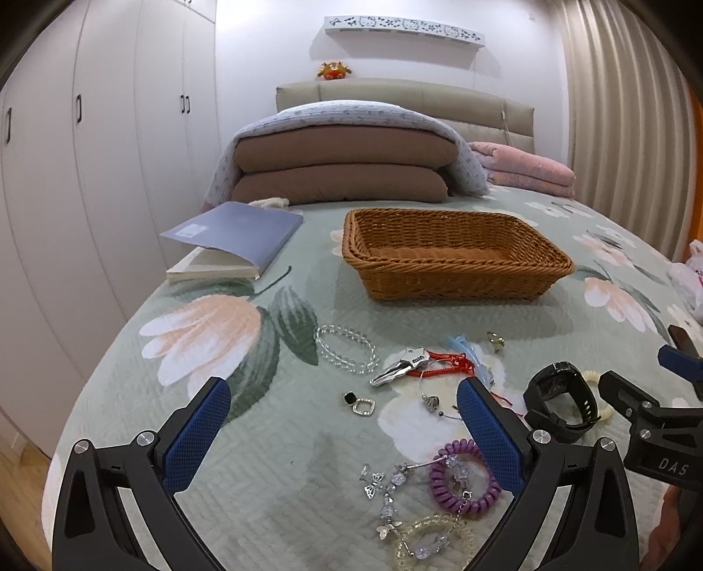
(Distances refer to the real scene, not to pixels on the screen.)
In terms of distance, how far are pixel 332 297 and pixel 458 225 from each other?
0.240m

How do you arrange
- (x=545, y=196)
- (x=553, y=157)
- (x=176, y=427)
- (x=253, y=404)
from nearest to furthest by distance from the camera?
1. (x=176, y=427)
2. (x=253, y=404)
3. (x=545, y=196)
4. (x=553, y=157)

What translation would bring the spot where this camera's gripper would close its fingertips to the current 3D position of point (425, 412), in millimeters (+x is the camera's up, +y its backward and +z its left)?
(-48, -55, -60)

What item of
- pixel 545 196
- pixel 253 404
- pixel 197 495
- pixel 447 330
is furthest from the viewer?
pixel 545 196

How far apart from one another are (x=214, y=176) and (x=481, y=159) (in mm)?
1351

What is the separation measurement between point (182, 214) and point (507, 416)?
1.711 meters

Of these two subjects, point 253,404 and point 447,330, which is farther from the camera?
point 447,330

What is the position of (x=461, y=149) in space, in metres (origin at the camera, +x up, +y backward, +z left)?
(0.456, -0.676, -0.350)

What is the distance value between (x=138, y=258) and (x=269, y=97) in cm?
145.0

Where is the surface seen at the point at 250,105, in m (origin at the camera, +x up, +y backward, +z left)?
(1.455, -1.541, 0.711)

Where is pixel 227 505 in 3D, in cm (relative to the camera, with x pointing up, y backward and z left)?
(-13.1, -12.4, 7.5)

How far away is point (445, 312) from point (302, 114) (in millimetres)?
637

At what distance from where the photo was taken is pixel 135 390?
0.647 ft

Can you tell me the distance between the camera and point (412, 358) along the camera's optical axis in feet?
0.713

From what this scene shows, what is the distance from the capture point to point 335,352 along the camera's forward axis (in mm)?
244

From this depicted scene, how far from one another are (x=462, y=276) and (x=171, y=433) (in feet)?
0.896

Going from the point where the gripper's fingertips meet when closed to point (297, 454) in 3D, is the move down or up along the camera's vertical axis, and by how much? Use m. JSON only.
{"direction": "down", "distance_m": 0.070}

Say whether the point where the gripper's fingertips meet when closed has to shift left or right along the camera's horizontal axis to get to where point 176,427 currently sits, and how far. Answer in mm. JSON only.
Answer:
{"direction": "left", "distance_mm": 55}

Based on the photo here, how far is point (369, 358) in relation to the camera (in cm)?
23.6

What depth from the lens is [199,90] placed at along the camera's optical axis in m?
1.223

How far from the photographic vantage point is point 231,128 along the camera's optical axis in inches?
64.22

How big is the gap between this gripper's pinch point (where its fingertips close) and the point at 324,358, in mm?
111

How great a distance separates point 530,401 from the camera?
164 mm

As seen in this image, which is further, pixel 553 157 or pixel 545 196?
pixel 553 157

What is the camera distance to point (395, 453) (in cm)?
16.0

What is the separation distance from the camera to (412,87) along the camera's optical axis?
1.350 metres
